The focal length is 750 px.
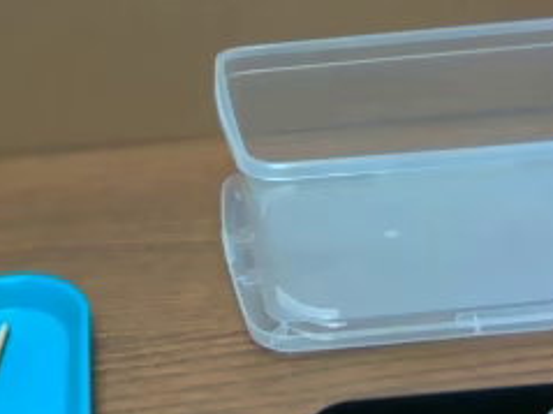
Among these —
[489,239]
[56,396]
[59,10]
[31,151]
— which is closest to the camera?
[56,396]

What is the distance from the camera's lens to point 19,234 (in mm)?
510

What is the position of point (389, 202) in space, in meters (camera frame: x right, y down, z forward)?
(0.054, -0.003, 0.378)

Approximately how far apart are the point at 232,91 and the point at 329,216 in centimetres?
14.7

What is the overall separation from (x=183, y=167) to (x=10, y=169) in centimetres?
14.7

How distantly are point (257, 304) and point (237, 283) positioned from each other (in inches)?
0.80

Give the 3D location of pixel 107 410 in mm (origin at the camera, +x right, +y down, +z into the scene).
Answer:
(-82, 98, 361)

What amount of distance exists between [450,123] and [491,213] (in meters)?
0.155

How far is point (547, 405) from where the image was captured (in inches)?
12.43

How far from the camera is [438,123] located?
1.753ft

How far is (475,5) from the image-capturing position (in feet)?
2.061

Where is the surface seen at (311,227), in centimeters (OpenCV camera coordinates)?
(1.6, 1.0, 38.1)

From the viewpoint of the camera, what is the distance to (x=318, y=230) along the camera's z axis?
0.383 metres

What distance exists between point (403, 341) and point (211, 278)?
0.120 metres

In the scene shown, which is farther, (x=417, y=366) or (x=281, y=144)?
(x=281, y=144)

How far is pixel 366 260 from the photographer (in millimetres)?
398

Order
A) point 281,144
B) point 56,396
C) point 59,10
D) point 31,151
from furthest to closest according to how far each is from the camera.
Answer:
point 31,151
point 59,10
point 281,144
point 56,396

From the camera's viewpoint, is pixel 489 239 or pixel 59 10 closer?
pixel 489 239

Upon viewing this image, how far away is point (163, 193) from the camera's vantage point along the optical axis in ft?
1.829

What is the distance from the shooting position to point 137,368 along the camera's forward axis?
1.273ft

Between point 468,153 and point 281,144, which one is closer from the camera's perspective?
point 468,153

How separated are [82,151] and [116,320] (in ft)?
0.814

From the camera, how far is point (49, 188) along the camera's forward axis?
0.571m
